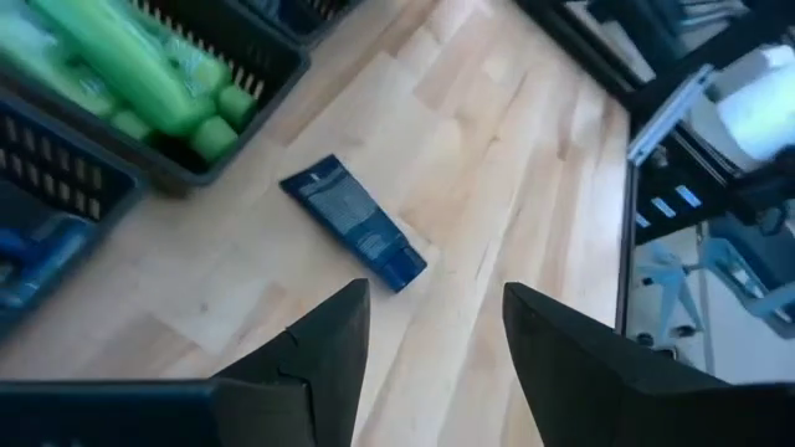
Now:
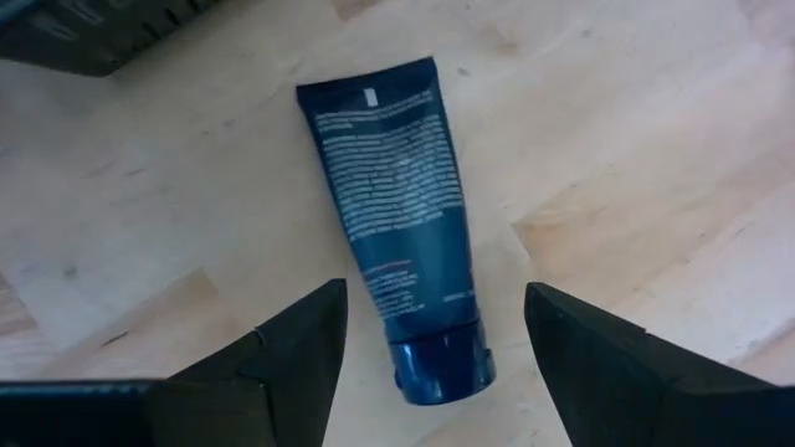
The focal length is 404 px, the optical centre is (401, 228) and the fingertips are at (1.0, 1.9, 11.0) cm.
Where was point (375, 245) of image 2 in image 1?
[355, 231]
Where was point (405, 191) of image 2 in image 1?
[354, 207]
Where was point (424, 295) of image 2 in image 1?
[387, 240]
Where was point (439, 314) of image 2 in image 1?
[398, 244]
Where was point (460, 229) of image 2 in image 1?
[384, 214]
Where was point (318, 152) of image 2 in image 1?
[306, 205]
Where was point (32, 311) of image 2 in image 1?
[191, 338]
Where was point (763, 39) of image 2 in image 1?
[442, 116]
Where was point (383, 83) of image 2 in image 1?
[317, 170]
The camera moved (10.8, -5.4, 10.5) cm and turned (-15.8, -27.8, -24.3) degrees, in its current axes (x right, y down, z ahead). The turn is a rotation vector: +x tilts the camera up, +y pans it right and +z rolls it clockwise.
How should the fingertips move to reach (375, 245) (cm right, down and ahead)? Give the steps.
Match in image 1: (355, 231)
Lens distortion: small
Without the rotation = (355, 231) rotated by (15.8, 27.8, 24.3) degrees = (585, 138)
Shift in x = 585 - 375 = 210 px
Pixels from centre = 585 - 401 = 184 px
Depth = (focal length * move right - pixels from centre * move ahead) / shift = (404 * 10.8 - 184 * 10.5) / 210 = (4363.2 - 1932) / 210 = 2431.2 / 210 = 11.6 cm
Right of the camera = (x - centre x) * depth / focal length = (375 - 401) * 11.6 / 404 = -0.7 cm
Down from the camera = (y - centre y) * depth / focal length = (245 - 228) * 11.6 / 404 = 0.5 cm
From the fingertips = (right, down, depth) - fingertips = (-0.7, 0.5, 11.6) - (1.0, 1.9, 11.0) = (-1.7, -1.4, 0.6) cm
Between the fingers? maybe
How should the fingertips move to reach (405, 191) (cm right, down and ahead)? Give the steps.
Match in image 1: (354, 207)
Lens distortion: small
Without the rotation = (354, 207) rotated by (15.8, 27.8, 24.3) degrees = (597, 111)
Shift in x = 597 - 405 = 192 px
Pixels from centre = 597 - 401 = 196 px
Depth = (focal length * move right - pixels from centre * move ahead) / shift = (404 * 10.8 - 196 * 10.5) / 192 = (4363.2 - 2058) / 192 = 2305.2 / 192 = 12.0 cm
Right of the camera = (x - centre x) * depth / focal length = (405 - 401) * 12.0 / 404 = 0.1 cm
Down from the camera = (y - centre y) * depth / focal length = (191 - 228) * 12.0 / 404 = -1.1 cm
From the fingertips = (right, down, depth) - fingertips = (0.1, -1.1, 12.0) - (1.0, 1.9, 11.0) = (-0.9, -3.0, 1.0) cm
Between the fingers? no
